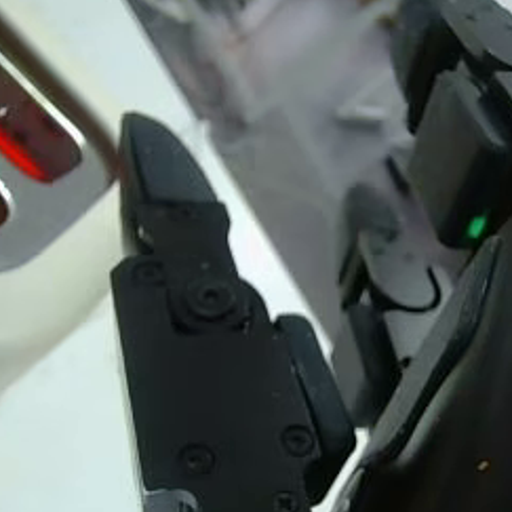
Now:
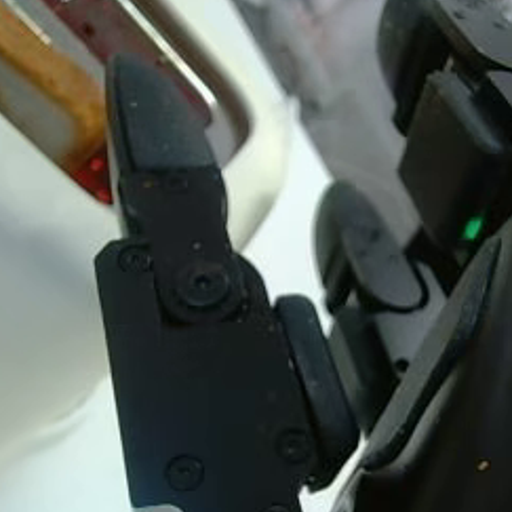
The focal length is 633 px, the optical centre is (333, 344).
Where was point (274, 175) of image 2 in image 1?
hidden
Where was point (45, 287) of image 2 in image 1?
out of view
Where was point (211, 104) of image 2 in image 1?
[80, 142]
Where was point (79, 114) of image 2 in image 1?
out of view
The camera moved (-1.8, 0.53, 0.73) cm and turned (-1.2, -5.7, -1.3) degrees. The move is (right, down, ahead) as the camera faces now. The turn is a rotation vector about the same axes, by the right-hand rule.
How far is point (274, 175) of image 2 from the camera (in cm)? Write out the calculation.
In image 1: hidden, so can't triangulate
Estimated depth ≈ 17.4 cm
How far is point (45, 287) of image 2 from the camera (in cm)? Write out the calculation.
In image 1: out of view, so can't triangulate
Estimated depth ≈ 12.5 cm
